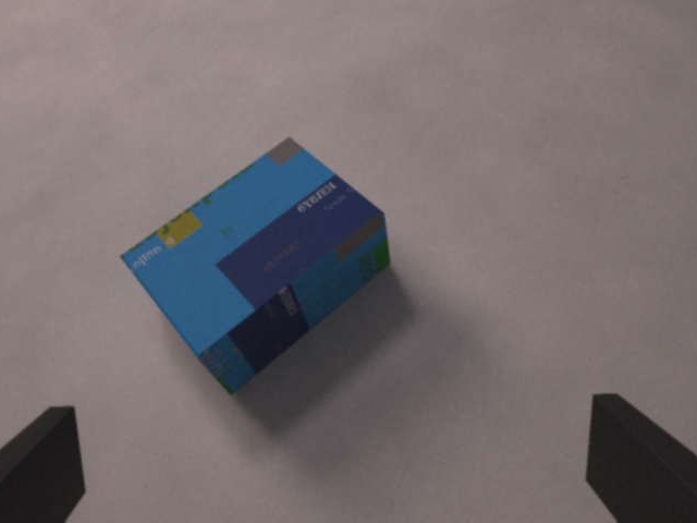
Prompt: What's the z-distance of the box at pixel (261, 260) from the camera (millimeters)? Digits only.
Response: 147

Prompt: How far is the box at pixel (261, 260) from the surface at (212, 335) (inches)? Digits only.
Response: 0.9

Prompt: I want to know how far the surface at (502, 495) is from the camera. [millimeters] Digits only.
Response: 135

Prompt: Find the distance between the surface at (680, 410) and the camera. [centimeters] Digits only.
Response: 14.0

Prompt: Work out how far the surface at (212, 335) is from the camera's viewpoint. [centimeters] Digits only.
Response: 13.7

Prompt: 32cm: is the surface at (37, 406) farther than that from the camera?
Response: No.

